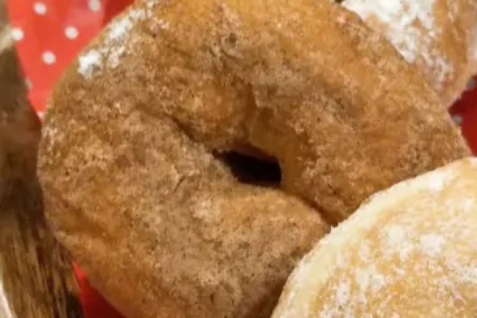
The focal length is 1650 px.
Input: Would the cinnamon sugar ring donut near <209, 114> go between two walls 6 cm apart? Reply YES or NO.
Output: NO
